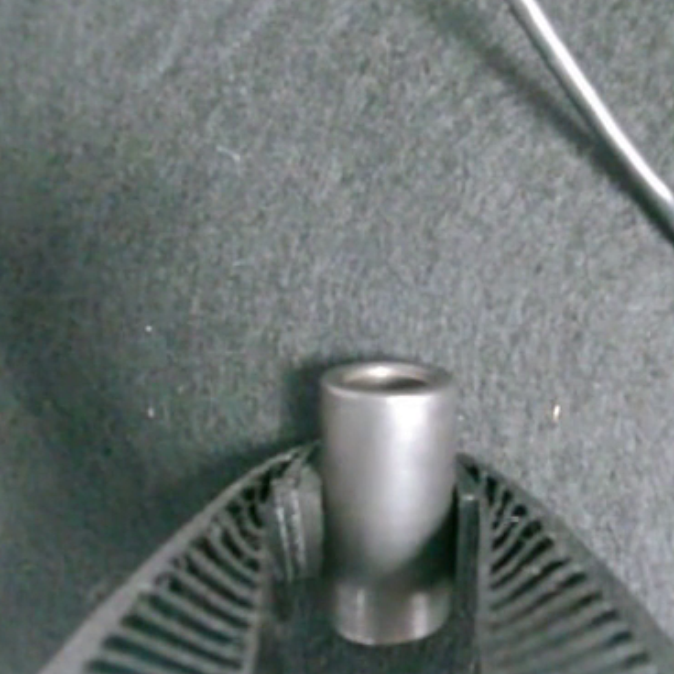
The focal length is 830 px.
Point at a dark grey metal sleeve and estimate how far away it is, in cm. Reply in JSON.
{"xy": [389, 413], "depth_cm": 10.9}
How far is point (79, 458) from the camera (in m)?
0.143
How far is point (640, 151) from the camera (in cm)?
12.5
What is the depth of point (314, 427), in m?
0.135
